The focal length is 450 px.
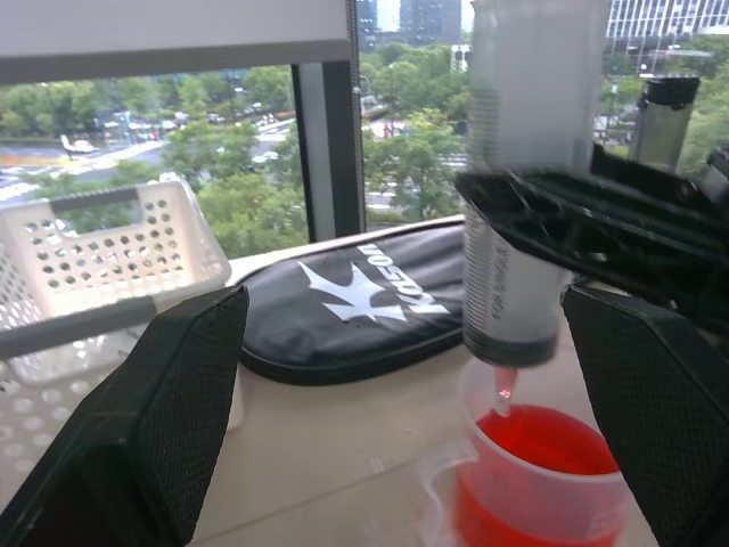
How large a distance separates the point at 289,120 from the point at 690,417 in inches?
33.31

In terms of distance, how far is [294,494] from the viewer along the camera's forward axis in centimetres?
28.3

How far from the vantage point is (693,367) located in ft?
0.21

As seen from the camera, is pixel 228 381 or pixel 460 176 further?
pixel 460 176

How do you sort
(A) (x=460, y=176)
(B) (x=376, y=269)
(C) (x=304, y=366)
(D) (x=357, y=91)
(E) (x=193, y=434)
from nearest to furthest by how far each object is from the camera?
(E) (x=193, y=434)
(A) (x=460, y=176)
(C) (x=304, y=366)
(B) (x=376, y=269)
(D) (x=357, y=91)

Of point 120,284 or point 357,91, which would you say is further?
point 357,91

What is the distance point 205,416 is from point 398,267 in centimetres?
41.2

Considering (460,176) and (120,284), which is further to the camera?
(120,284)

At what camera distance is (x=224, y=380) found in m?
0.08

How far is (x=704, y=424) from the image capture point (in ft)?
0.20

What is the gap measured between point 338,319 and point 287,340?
0.164 ft

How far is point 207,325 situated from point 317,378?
29.3 centimetres

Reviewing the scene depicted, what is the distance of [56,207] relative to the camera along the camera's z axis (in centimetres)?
41.1

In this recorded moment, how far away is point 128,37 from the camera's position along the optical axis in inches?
20.58

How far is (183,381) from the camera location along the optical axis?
67mm

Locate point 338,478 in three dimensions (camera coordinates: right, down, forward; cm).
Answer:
(-1.8, 12.7, 29.2)

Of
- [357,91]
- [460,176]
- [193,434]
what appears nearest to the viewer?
[193,434]

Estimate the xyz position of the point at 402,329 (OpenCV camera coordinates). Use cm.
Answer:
(3.0, 4.4, 39.4)

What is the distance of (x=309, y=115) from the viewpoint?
2.605 feet

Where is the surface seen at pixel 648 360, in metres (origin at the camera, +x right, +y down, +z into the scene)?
(0.044, 0.013, 0.071)

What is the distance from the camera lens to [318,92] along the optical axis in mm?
753

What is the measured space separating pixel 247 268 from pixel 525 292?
16.22 inches
